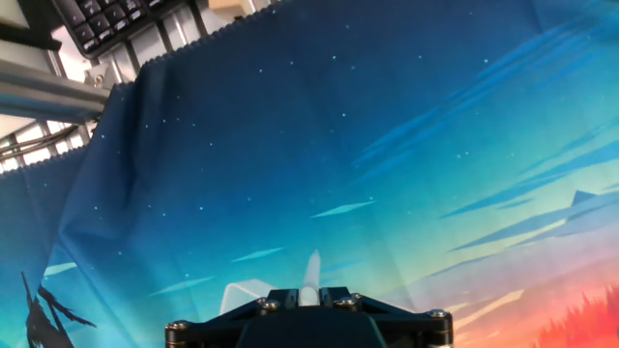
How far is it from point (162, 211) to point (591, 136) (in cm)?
43.8

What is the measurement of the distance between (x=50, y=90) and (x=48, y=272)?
0.222m

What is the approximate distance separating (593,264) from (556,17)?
0.241 m

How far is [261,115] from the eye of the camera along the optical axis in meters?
0.453

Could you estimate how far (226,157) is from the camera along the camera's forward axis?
45.8 centimetres

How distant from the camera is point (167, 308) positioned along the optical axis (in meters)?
0.468

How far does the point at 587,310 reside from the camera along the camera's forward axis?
0.429 meters

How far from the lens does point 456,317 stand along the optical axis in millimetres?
442

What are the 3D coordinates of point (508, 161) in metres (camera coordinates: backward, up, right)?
(-0.431, 0.018, 0.191)

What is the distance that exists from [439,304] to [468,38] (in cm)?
26.7

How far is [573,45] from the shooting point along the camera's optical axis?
42.0 centimetres

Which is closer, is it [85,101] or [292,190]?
[85,101]

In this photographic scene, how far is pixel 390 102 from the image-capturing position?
440mm

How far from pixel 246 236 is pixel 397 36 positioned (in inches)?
10.06

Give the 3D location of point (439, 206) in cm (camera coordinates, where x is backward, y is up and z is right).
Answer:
(-43.9, -2.6, 12.7)

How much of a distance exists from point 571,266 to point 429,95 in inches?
8.56

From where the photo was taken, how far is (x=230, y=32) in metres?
0.452

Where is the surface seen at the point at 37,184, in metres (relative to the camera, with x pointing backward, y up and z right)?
(-0.473, -0.004, -0.298)

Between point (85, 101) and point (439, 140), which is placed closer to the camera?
point (85, 101)

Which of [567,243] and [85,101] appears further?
[567,243]

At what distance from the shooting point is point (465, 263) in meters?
0.439
